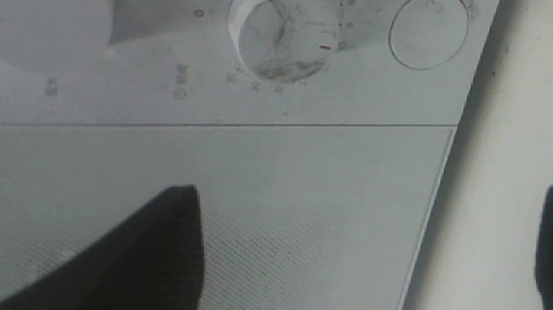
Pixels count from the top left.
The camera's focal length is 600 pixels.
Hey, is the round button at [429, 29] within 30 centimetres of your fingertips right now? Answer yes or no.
Yes
